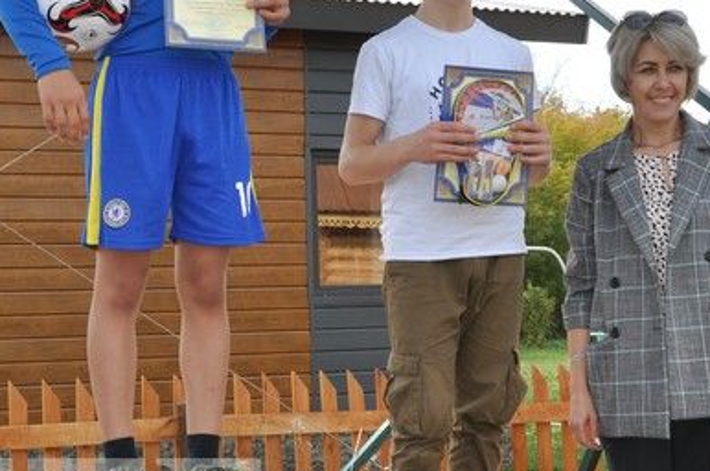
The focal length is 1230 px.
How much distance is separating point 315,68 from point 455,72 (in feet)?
20.9

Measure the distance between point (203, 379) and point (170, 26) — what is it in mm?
816

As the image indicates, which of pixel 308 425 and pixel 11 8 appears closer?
pixel 11 8

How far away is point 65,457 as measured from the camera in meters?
6.46

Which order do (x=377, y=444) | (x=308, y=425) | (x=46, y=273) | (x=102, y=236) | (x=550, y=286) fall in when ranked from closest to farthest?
1. (x=102, y=236)
2. (x=377, y=444)
3. (x=308, y=425)
4. (x=46, y=273)
5. (x=550, y=286)

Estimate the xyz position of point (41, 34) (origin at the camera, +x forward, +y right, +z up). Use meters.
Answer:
(2.76, -0.71, 0.46)

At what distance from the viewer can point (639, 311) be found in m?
2.91

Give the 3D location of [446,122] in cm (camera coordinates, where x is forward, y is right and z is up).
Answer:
(295, 21, 26)

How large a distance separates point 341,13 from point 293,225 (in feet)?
5.15

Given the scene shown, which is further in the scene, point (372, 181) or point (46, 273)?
point (46, 273)

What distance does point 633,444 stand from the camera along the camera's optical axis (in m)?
2.88

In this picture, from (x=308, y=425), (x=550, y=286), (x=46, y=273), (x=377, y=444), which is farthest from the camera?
(x=550, y=286)

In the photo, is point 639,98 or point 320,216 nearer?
point 639,98

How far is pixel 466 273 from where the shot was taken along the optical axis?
297cm

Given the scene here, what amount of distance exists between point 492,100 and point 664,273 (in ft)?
1.88

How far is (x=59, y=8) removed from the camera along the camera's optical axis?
2.73 metres

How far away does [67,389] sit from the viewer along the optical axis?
817 centimetres

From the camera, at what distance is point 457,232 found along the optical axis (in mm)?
2985

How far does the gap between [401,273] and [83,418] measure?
12.7 ft

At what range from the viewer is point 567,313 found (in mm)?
3036

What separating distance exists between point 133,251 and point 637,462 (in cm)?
124

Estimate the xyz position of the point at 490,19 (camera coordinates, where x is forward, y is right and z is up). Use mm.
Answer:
(9704, 1016, 1648)

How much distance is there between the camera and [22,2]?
280 cm
